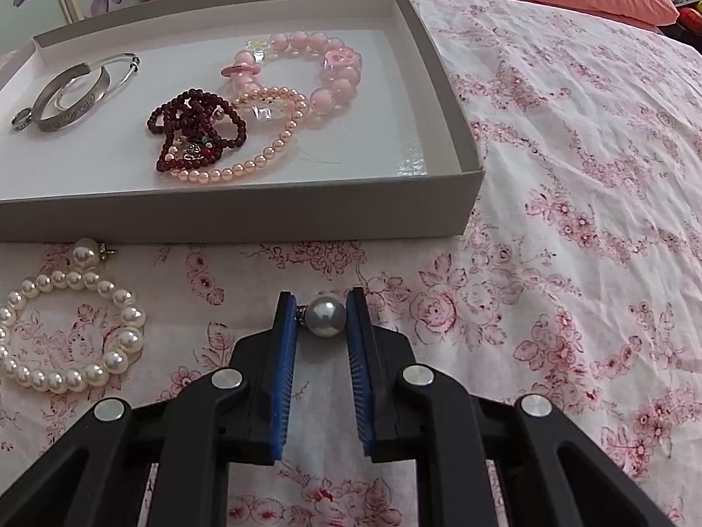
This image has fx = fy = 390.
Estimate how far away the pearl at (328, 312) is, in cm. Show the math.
Real span ~ 1.3 cm
Edge pixels: (313, 332), (338, 301)
Span in the image = sqrt((338 - 313)**2 + (332 - 301)**2) = 40 px
Distance from the camera = focal length * real span / span in the image = 390 * 1.3 / 40 = 12.7 cm
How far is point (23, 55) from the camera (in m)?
0.254
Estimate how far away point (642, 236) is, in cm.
13.6
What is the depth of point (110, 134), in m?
0.201
